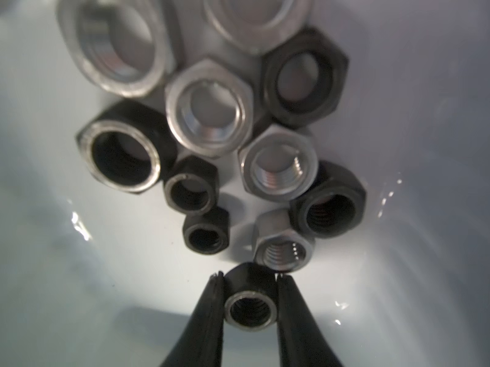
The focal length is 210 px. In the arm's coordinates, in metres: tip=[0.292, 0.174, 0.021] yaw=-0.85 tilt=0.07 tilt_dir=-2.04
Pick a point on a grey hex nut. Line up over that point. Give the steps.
Grey hex nut: at (127, 75)
Going straight down, the gripper lands at: (242, 295)
Offset right in the image ≈ -0.032 m
Offset up in the image ≈ 0.086 m
Image right, in the arm's axes = (cos(yaw), sin(yaw)) = (cos(-0.85), sin(-0.85)) = (0.660, -0.751)
Image up, in the arm's axes = (-sin(yaw), cos(yaw)) = (0.751, 0.660)
Move = offset right * image right + offset up * image up = -0.032 * (0.660, -0.751) + 0.086 * (0.751, 0.660) = (0.043, 0.081) m
Target = tip + move = (0.292, 0.174) + (0.043, 0.081) = (0.335, 0.255) m
Length of the move = sqrt(0.043^2 + 0.081^2) = 0.092 m
Lined up to begin with (within 0.02 m)? 0.092 >= 0.02, so no
